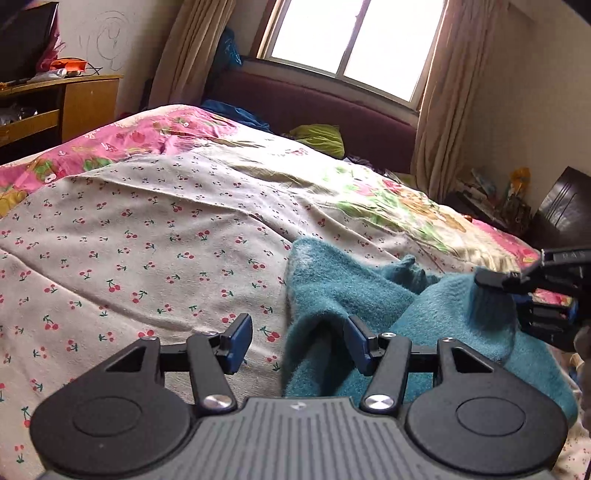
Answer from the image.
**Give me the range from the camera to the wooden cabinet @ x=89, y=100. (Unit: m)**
0.77 m

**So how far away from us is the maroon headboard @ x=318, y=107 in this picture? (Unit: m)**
1.80 m

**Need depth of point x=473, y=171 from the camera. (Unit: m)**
1.75 m

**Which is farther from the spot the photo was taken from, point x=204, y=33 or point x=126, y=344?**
point x=204, y=33

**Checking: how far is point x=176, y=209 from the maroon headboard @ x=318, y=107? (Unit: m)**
1.82 m

